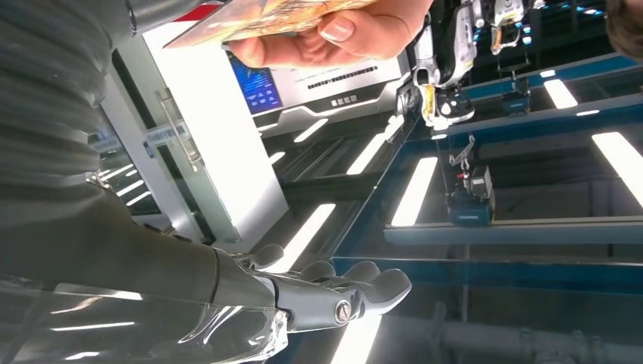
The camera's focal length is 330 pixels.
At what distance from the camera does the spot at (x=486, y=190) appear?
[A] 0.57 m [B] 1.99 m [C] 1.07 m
[B]
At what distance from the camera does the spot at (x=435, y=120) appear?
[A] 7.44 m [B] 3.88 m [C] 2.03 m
[C]
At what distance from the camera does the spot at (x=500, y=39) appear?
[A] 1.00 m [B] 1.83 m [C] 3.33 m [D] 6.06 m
[C]
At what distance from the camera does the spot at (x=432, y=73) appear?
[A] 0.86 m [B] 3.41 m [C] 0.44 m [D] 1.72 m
[D]
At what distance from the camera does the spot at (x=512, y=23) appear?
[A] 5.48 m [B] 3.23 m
[B]
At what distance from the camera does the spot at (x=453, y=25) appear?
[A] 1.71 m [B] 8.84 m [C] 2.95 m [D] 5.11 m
[A]
